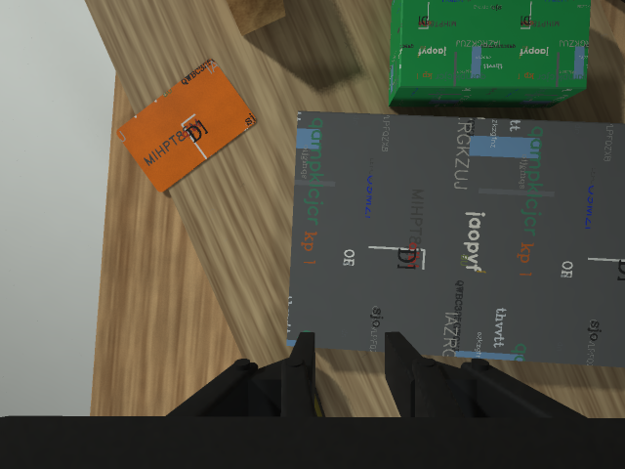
estimated depth of the point at [54, 48]: 37.0 inches
the book seen at [460, 236] depth from viewpoint: 7.6 inches
the card seen at [186, 125] z-depth: 8.6 inches
the point at [574, 319] depth value: 7.6 inches
direct distance the box seen at [487, 53]–the card seen at [186, 125]: 7.7 inches
range delta the point at [214, 302] minus the box seen at [487, 53]: 1.8 inches
the point at [289, 68] camera range: 8.5 inches
depth at the point at [379, 362]: 8.7 inches
